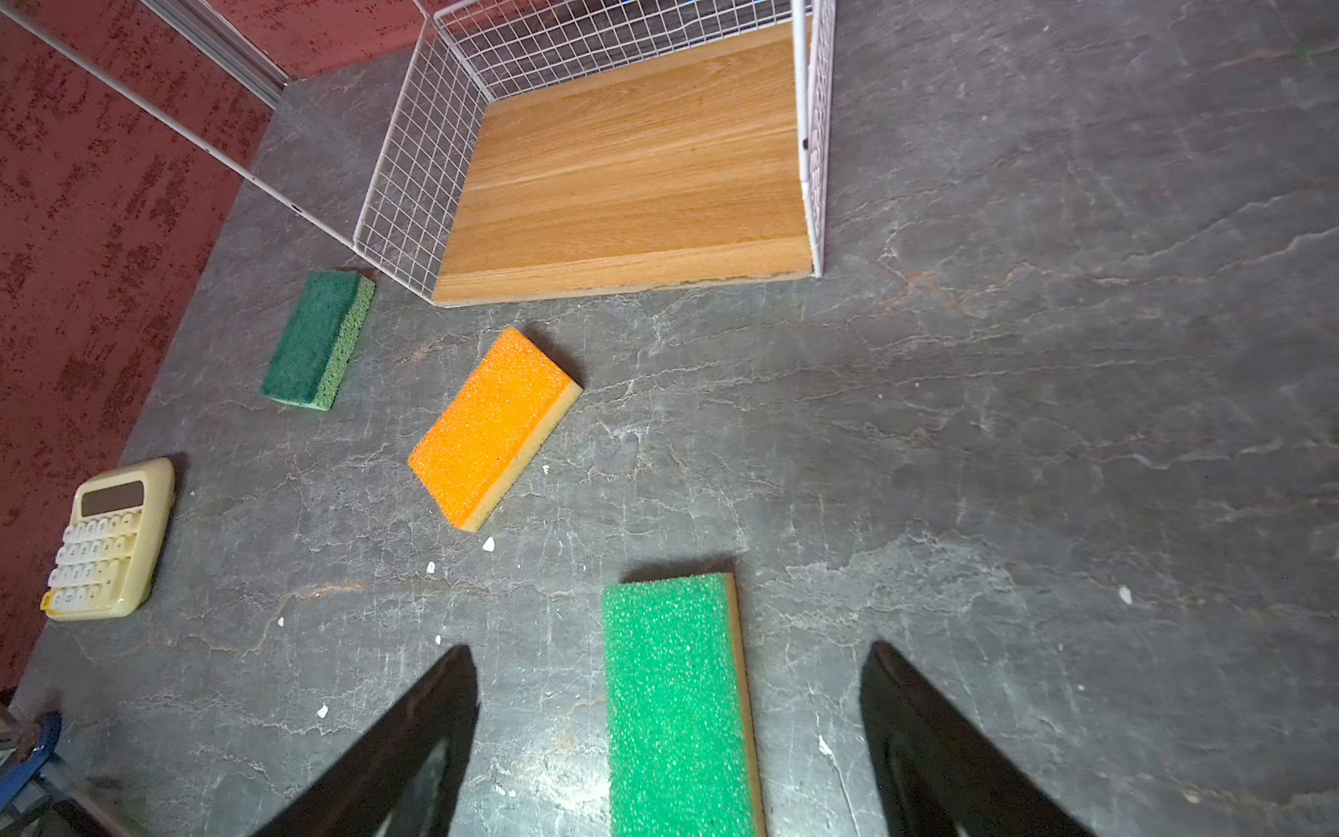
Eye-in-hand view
### Next: overall length of the dark green sponge. Roughly is fine. Don't use digits.
five inches

### Give me the depth of the cream calculator. Roughly is fine. Don't use digits.
seventeen inches

### Which is the far one, the bottom board or the dark green sponge?
the dark green sponge

